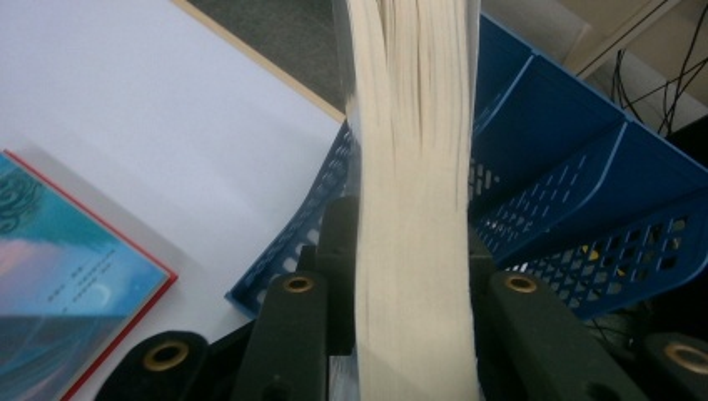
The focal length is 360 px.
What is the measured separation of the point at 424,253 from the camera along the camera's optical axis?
0.073 m

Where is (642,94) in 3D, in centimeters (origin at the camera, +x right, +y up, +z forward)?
(143.0, 52.7, 178.5)

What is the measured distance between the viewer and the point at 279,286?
7.2cm

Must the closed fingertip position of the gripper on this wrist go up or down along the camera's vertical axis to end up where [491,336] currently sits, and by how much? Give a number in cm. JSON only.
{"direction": "down", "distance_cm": 2.1}

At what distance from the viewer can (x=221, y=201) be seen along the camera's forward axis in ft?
1.474

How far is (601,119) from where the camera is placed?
0.271m

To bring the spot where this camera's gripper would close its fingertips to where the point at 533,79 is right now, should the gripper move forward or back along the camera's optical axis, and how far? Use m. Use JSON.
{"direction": "forward", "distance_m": 0.169}

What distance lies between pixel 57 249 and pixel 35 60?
10.75 inches

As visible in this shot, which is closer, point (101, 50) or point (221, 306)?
point (221, 306)

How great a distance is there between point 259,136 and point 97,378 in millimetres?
323

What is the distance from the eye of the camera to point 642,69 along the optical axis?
67.49 inches

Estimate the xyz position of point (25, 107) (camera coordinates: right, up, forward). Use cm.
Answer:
(-39.7, 11.2, 43.7)

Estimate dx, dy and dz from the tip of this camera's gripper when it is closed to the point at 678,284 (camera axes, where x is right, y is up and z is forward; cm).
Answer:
(20.4, -4.9, 12.3)

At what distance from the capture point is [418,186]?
2.95 inches

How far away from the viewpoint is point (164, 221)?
1.401ft

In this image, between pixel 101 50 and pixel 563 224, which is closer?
pixel 563 224

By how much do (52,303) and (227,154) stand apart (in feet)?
0.779

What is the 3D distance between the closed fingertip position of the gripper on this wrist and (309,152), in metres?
0.397

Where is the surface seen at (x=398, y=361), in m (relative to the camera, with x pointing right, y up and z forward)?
(0.008, -0.030, 0.067)

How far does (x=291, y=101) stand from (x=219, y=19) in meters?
1.004

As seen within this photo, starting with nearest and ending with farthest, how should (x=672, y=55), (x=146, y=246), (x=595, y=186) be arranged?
1. (x=595, y=186)
2. (x=146, y=246)
3. (x=672, y=55)

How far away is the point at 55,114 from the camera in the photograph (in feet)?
1.448

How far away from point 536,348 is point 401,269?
26mm

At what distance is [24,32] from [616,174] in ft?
2.279

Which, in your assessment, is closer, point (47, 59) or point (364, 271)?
point (364, 271)

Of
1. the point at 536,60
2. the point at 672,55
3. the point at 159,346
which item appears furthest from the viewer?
the point at 672,55

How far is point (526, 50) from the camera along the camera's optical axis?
26.5 cm
